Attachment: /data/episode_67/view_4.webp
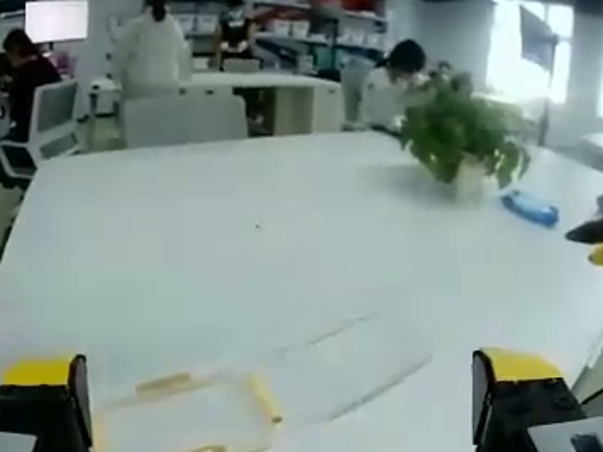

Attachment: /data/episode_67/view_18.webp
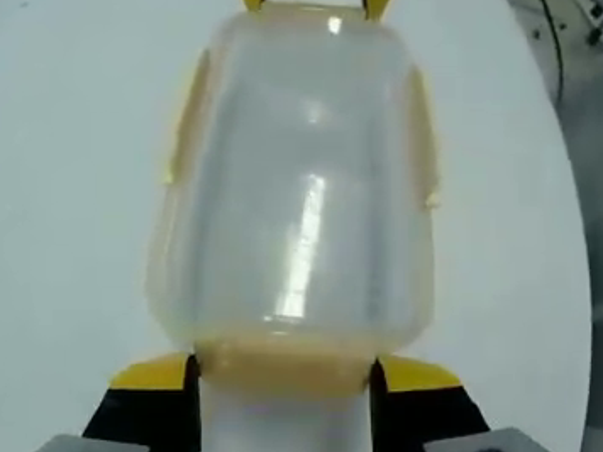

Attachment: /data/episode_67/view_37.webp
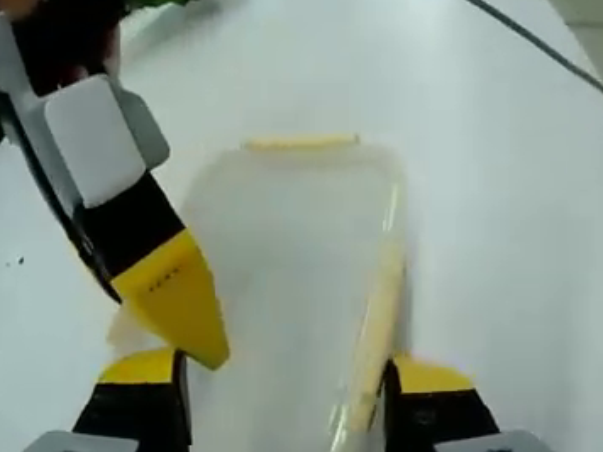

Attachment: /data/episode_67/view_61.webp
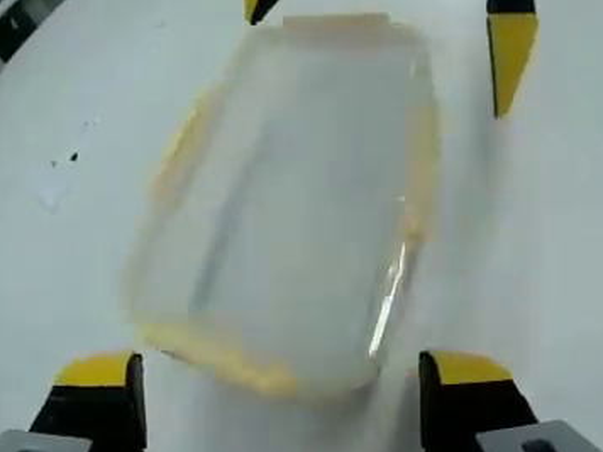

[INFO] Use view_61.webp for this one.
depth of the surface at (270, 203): 214 mm
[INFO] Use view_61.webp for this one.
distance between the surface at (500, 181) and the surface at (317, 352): 137 mm
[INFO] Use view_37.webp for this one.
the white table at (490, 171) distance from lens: 207 mm
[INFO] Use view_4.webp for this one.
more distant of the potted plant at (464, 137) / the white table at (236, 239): The potted plant
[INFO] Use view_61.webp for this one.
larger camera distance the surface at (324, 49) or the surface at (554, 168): The surface at (324, 49)
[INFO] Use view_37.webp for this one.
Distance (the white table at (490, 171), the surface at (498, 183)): 11 mm
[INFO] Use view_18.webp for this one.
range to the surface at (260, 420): 174 mm
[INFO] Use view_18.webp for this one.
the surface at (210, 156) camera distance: 216 mm
